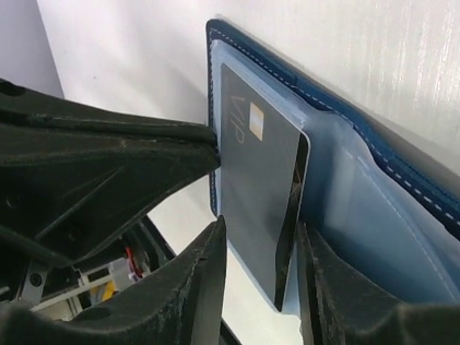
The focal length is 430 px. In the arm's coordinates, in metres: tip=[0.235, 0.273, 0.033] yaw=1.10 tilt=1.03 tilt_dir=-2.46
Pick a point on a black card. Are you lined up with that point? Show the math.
Black card: at (264, 151)
Going straight down, the gripper lands at: (272, 226)
Error right in the picture ≈ -0.005 m
Error up in the picture ≈ 0.028 m
Picture right, in the arm's axes = (cos(yaw), sin(yaw)) = (cos(1.10), sin(1.10)) = (0.454, 0.891)
Picture up, in the arm's axes = (-sin(yaw), cos(yaw)) = (-0.891, 0.454)
Move = error right · picture right + error up · picture up = -0.005 · (0.454, 0.891) + 0.028 · (-0.891, 0.454) = (-0.027, 0.008) m
New position = tip + move = (0.235, 0.273) + (-0.027, 0.008) = (0.208, 0.281) m
Distance to move = √((-0.027)² + 0.008²) = 0.028 m
Lined up (within 0.02 m)? 0.028 ≥ 0.02, so no
